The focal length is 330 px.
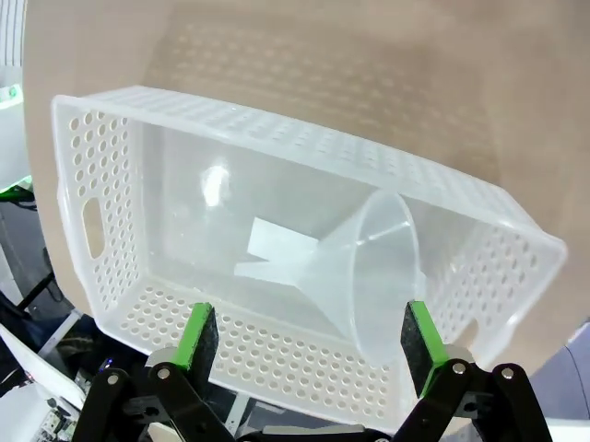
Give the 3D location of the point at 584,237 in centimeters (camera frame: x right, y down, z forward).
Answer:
(21.9, 0.8, 18.6)

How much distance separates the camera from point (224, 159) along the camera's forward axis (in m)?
0.23

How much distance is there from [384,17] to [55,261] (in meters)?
0.45

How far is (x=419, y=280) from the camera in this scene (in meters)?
0.24

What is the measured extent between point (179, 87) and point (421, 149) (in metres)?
0.17

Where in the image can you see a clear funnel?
[369, 271]

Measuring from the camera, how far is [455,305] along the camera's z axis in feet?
0.72

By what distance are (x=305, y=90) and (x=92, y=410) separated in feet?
0.63

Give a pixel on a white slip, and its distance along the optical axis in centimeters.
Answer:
(277,247), 25.7 centimeters

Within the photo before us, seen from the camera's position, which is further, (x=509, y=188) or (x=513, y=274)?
(x=509, y=188)

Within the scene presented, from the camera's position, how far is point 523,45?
141mm

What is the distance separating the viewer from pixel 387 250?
0.768 ft

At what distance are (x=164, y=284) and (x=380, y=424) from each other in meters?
0.24

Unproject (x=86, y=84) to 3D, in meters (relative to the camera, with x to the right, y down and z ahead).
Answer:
(-0.175, -0.118, 0.219)

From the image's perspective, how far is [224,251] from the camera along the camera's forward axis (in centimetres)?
27.3

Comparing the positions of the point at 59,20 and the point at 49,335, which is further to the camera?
the point at 49,335

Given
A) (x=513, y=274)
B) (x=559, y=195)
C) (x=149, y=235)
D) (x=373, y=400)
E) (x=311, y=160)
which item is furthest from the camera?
(x=149, y=235)

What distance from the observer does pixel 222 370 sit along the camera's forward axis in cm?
25.5

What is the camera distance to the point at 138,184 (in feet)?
0.84
